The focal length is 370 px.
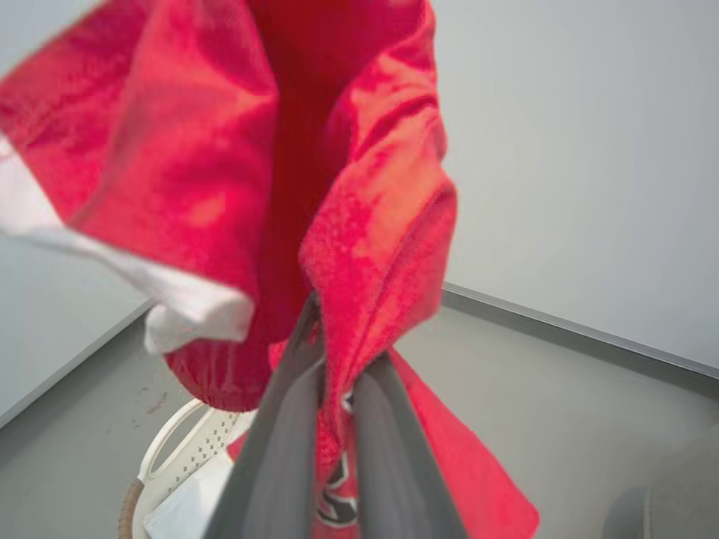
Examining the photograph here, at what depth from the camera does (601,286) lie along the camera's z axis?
555 millimetres

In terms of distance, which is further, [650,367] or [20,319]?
[650,367]

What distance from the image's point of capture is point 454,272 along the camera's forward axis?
64.9 centimetres

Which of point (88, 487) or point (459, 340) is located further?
point (459, 340)

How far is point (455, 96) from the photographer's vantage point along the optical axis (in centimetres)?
48.8

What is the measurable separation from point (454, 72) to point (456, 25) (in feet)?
0.174

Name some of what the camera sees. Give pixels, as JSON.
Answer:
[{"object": "fabric", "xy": [367, 248]}, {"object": "white perforated basket wall", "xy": [182, 450]}]

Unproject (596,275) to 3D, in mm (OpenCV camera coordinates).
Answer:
(334, 8, 549)

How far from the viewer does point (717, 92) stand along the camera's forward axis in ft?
1.262

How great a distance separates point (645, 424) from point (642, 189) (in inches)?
13.76

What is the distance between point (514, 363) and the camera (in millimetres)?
645

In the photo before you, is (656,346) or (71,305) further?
(656,346)

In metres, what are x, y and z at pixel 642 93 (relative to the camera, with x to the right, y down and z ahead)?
(0.303, -0.189, 0.411)

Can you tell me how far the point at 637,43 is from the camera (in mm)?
388

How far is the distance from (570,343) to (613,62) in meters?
0.458

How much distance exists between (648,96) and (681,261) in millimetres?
216

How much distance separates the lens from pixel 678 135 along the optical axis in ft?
1.376

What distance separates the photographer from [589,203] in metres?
0.498
